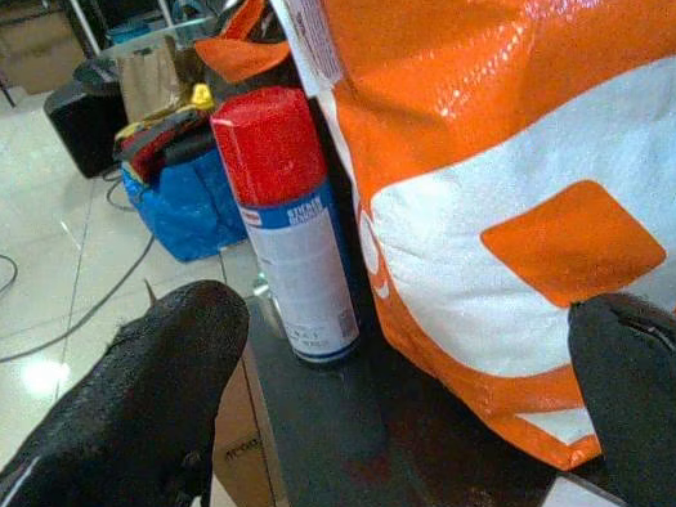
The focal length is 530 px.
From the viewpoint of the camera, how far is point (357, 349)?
40.9 centimetres

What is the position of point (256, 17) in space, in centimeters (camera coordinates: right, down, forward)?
(-5.6, -16.2, 36.8)

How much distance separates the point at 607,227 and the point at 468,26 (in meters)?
0.101

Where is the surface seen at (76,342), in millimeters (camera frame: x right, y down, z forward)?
(-595, 205, 1206)

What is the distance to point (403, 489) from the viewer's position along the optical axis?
320 mm

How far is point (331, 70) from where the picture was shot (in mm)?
230

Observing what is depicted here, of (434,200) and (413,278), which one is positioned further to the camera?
(413,278)

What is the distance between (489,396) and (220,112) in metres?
0.223

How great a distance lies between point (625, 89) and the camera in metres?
0.193

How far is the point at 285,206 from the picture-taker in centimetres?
31.7

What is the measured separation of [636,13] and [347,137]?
5.20 inches

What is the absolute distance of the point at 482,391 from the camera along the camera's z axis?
278mm

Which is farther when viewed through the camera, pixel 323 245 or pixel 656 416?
pixel 323 245

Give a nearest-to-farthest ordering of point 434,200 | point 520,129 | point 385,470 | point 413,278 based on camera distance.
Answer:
1. point 520,129
2. point 434,200
3. point 413,278
4. point 385,470

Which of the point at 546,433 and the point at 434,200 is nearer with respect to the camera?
the point at 434,200

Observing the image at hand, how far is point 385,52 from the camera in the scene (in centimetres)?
21.1

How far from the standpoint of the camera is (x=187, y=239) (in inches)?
53.77

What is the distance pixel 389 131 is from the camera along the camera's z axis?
0.231 m

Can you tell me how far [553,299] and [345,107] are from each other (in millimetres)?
132

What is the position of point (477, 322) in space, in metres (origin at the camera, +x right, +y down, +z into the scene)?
(0.068, 0.034, 0.252)

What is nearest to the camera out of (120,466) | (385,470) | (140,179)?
(120,466)

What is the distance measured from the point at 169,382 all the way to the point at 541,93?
0.571 ft

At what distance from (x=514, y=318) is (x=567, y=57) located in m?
0.117
